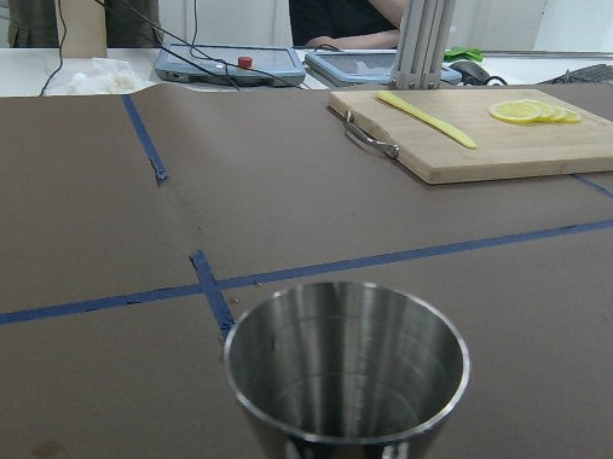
[request] In this picture, how far from the camera is the spot at (472, 155)?
a) 80.1 centimetres b) 54.7 centimetres c) 37.3 centimetres d) 25.5 centimetres
[reply] b
[request] In this picture, how far from the camera is the spot at (528, 88)?
a) 125.3 centimetres b) 88.5 centimetres
[reply] b
[request] In this picture, how far from the camera is the spot at (504, 195)?
a) 51.8 centimetres b) 83.2 centimetres
[reply] a
[request] In this picture, how far from the camera is the spot at (545, 231)?
a) 73.4 centimetres b) 46.4 centimetres
[reply] b
[request] In this picture, how far from the camera is the spot at (395, 77)?
a) 45.0 centimetres b) 26.2 centimetres c) 77.5 centimetres
[reply] c
[request] In this picture, how far from the camera is the spot at (201, 98)?
a) 11.3 centimetres b) 20.6 centimetres c) 37.4 centimetres d) 68.1 centimetres
[reply] d
[request] What's the range from the camera to the spot at (480, 199)?
a) 50.6 centimetres b) 179.9 centimetres c) 95.4 centimetres
[reply] a
